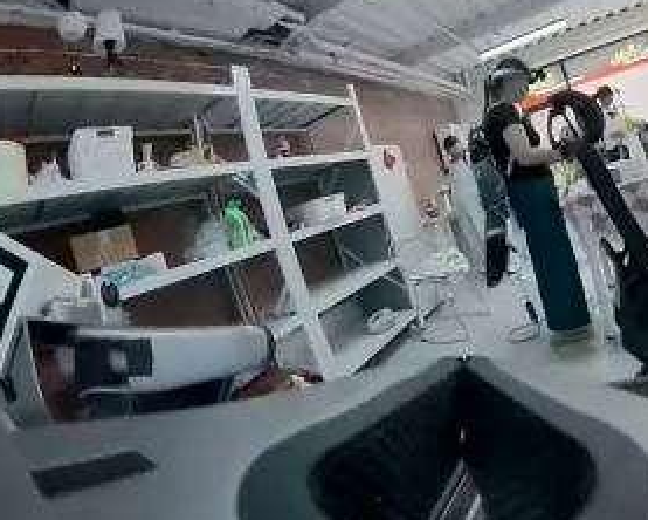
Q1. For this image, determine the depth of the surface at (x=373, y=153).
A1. 271.1 cm.

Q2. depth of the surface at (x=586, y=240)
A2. 138.9 cm.

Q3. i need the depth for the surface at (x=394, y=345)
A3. 272.1 cm.

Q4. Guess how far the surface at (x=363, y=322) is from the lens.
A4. 293.5 cm.

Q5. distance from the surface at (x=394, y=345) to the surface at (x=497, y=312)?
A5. 81.9 cm.

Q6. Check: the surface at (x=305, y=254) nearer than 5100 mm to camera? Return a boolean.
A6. True

